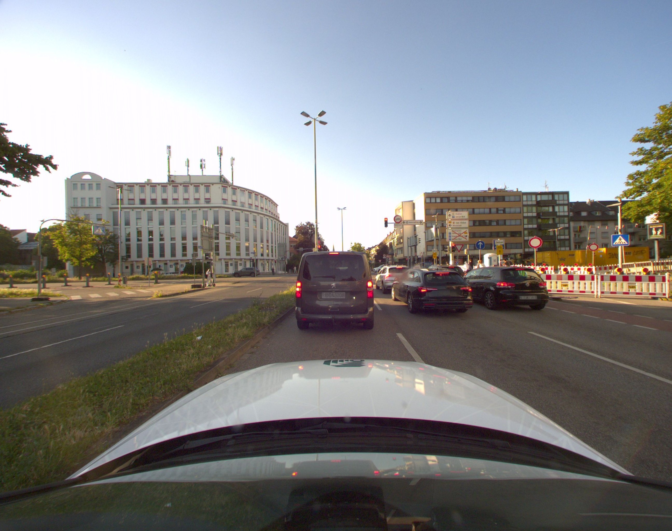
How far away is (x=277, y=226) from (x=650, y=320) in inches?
2942

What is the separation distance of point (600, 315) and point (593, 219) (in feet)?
249

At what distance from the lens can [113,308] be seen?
453 inches

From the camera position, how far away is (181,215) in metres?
58.8

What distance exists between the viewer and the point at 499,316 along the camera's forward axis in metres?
7.33

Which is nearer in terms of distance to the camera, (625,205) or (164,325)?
(164,325)

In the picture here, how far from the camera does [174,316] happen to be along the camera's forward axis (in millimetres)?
8272

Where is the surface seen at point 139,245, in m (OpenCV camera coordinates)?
(-45.26, -4.08, 56.50)

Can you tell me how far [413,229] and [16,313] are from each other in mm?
65894

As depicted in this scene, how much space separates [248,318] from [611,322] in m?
9.43

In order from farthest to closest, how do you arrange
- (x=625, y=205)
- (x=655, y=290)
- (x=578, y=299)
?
1. (x=625, y=205)
2. (x=655, y=290)
3. (x=578, y=299)

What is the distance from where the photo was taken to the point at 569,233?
2380 inches

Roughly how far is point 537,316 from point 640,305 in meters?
5.21

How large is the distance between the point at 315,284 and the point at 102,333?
5660mm

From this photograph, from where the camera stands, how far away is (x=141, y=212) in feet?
184

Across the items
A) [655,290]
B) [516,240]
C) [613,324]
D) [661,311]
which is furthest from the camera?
[516,240]

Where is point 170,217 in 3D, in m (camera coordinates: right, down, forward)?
(-38.37, -10.33, 56.63)

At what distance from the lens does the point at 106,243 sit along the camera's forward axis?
50.5m

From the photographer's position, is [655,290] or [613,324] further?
[655,290]

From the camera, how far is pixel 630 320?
6.65 m

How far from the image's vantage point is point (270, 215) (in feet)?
232

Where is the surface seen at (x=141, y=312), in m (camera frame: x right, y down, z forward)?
(-7.87, 1.87, 9.93)

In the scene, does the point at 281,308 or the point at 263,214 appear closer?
the point at 281,308
